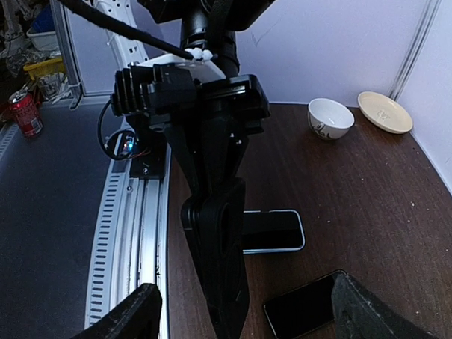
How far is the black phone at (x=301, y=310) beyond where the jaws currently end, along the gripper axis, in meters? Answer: 0.140 meters
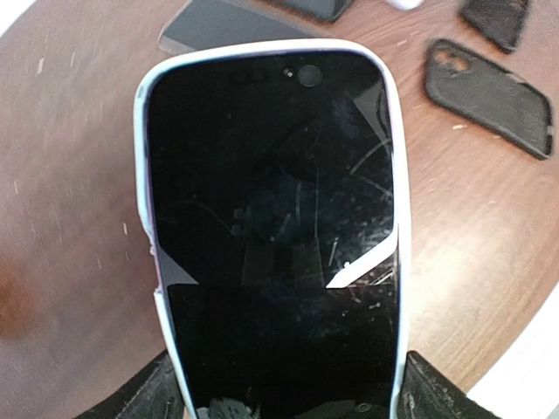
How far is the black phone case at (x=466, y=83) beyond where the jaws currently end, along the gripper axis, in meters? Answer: 0.183 meters
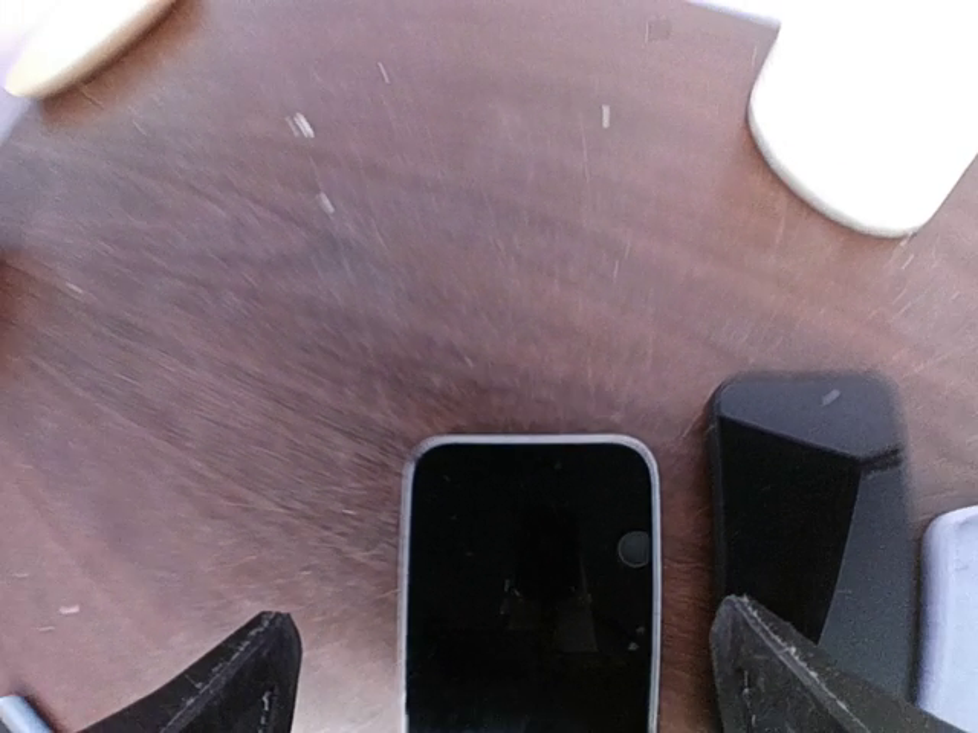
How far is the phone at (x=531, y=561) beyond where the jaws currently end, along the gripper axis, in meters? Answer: 0.042 meters
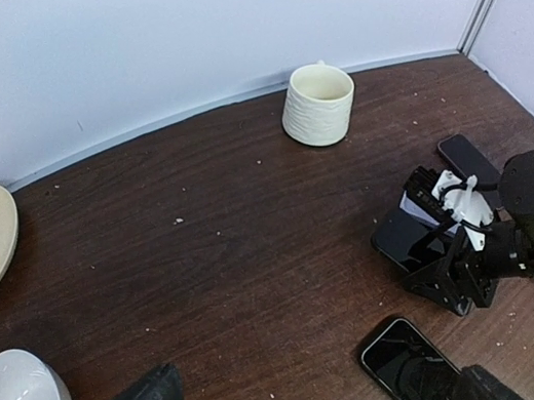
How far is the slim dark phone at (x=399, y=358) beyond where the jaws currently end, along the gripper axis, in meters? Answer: 0.187 meters
